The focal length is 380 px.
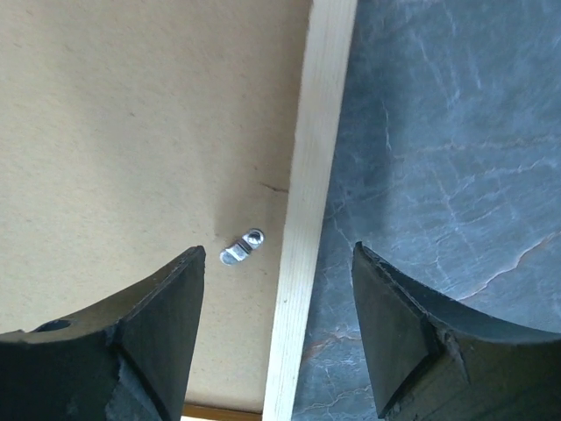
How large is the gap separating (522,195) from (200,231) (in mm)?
140

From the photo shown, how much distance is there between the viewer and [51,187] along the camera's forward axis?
0.539ft

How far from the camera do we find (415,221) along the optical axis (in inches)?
6.58

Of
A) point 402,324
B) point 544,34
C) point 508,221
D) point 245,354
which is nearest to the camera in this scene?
point 402,324

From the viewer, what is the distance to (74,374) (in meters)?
0.056

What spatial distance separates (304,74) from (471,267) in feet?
0.379

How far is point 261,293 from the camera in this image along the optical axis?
181 mm

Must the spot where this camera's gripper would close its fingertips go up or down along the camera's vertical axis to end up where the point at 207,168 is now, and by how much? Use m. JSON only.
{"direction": "up", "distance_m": 0.035}

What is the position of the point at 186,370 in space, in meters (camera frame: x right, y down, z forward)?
(-0.030, 0.050, 0.118)

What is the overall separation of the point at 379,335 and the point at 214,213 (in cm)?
9.1

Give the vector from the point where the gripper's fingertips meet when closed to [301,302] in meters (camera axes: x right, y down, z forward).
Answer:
(0.010, 0.024, 0.021)

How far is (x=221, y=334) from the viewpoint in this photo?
189mm

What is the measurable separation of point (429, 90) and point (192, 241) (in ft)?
0.386

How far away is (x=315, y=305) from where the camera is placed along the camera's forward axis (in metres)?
0.189

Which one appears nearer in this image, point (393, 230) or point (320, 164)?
point (320, 164)

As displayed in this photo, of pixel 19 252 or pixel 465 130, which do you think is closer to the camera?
pixel 465 130

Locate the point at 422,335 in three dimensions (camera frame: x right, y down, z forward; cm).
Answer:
(2.8, 2.5, 7.4)

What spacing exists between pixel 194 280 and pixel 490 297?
14.1 cm

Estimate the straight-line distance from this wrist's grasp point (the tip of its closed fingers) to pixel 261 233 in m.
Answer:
0.021

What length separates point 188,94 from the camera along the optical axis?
149 millimetres

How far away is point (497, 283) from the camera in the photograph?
0.176 metres

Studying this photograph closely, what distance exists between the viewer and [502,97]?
144 mm

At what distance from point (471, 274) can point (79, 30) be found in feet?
0.637

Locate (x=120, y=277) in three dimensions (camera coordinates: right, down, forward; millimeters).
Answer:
(-76, 32, 179)

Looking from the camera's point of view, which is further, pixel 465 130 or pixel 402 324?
pixel 465 130

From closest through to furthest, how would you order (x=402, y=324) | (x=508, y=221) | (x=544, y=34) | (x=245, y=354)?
(x=402, y=324)
(x=544, y=34)
(x=508, y=221)
(x=245, y=354)

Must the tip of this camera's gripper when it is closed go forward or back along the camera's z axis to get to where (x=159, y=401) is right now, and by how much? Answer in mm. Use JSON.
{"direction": "back", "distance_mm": 58}
